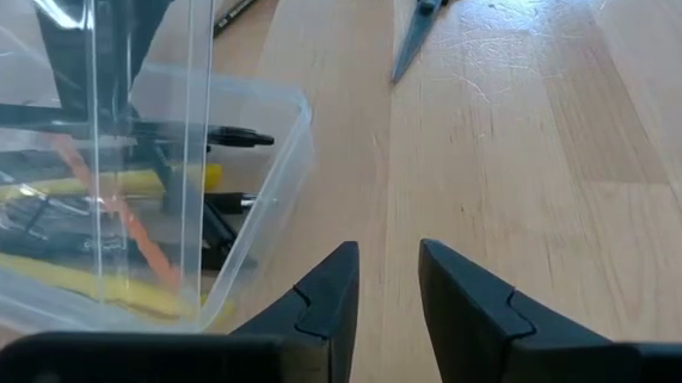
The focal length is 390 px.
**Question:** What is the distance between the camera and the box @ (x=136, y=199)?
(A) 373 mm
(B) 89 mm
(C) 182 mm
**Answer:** C

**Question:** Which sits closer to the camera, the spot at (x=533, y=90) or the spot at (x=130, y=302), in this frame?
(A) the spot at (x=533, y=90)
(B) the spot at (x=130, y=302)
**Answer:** B

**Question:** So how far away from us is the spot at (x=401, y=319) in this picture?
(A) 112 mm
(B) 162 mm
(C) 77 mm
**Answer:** B

